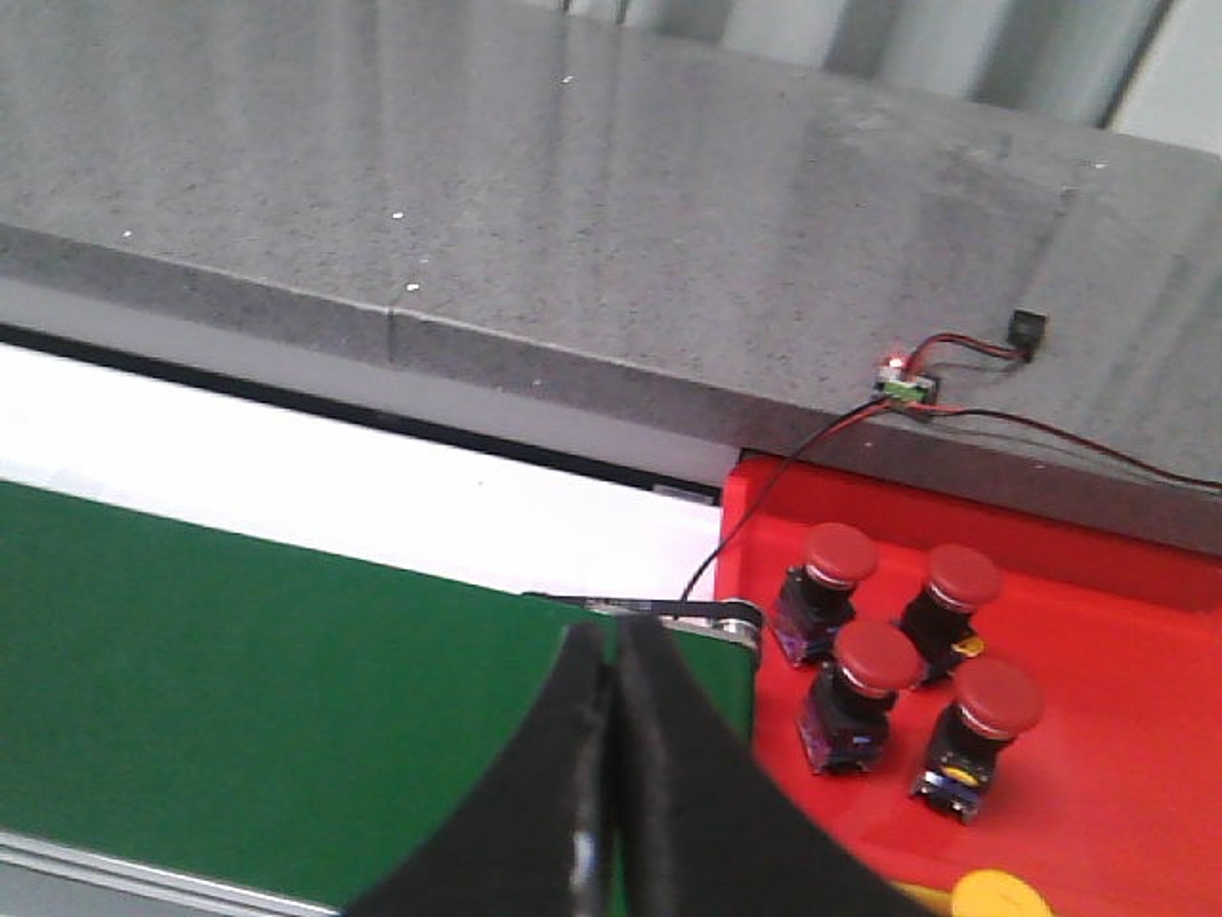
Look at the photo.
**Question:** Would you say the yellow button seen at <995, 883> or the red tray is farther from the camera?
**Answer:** The red tray

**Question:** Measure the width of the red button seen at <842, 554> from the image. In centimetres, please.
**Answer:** Approx. 3 centimeters

